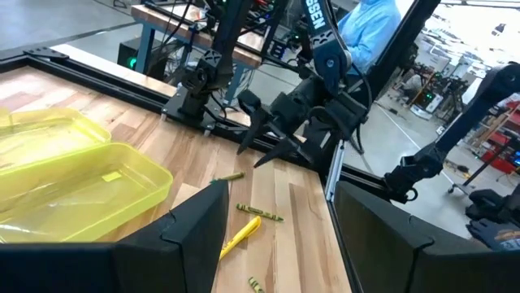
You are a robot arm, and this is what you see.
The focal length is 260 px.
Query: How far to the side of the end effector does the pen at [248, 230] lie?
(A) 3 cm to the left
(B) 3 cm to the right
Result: A
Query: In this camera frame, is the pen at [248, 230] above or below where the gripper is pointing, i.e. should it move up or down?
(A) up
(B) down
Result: B
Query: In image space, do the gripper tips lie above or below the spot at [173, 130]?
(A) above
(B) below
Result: B
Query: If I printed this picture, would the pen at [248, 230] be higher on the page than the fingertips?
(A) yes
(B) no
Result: B
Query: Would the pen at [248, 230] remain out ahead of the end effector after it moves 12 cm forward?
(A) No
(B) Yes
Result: B
